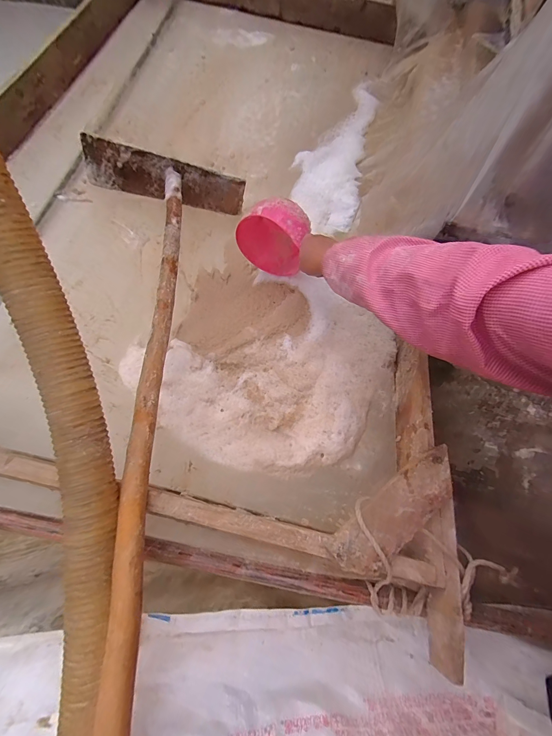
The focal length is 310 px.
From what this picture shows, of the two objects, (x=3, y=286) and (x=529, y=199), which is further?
(x=529, y=199)

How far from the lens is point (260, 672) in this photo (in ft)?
1.330

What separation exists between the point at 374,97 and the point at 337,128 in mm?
180

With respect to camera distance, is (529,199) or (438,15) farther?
(438,15)

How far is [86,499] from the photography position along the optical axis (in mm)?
310

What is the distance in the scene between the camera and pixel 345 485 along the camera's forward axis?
0.493m

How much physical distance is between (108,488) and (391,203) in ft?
1.993

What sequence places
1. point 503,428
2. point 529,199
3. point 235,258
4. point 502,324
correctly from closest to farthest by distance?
point 502,324 → point 529,199 → point 503,428 → point 235,258

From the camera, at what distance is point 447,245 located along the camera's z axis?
1.110 feet

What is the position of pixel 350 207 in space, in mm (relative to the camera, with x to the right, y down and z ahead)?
(193, -420, 803)

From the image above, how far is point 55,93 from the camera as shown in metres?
0.751

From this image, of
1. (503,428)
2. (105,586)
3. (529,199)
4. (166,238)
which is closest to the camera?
(105,586)

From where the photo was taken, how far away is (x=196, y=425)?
1.695 feet

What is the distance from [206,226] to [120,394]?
1.559 feet

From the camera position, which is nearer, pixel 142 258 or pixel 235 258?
pixel 142 258

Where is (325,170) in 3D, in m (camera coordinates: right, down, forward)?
(0.135, -0.538, 0.841)

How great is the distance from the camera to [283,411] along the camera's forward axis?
551 millimetres

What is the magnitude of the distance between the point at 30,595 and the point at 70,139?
92.7 cm

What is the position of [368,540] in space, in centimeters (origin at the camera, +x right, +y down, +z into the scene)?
(10.5, 19.6, 35.0)

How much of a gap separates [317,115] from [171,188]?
1.789 ft

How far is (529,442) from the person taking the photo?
1.640ft

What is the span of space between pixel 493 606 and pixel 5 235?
714mm

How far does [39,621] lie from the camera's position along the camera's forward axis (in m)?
0.461
